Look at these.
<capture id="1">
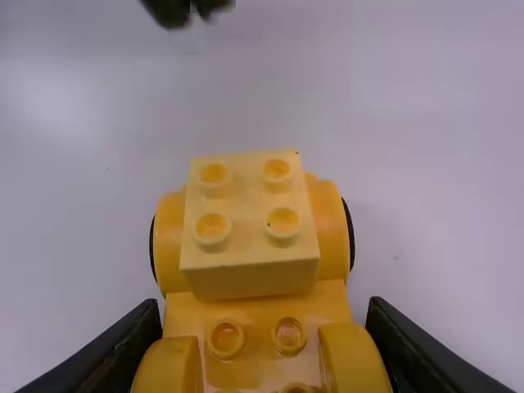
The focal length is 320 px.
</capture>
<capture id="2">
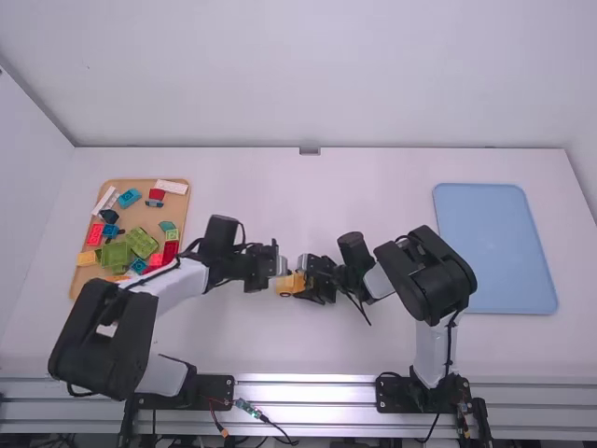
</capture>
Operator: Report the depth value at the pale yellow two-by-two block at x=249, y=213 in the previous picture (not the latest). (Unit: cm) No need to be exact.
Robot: 8 centimetres.
